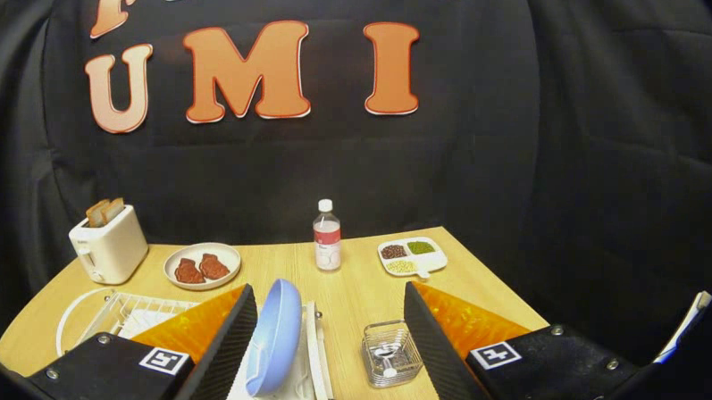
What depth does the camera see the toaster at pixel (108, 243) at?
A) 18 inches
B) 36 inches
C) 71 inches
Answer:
A
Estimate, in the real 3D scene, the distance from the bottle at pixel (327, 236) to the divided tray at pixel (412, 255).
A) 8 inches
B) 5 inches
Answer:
A
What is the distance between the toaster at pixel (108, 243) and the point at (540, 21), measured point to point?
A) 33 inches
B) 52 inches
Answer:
B
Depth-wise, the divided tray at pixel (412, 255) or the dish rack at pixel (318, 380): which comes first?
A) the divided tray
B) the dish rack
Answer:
B
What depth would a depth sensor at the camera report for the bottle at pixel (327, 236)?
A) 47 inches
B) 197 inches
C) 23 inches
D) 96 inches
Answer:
C
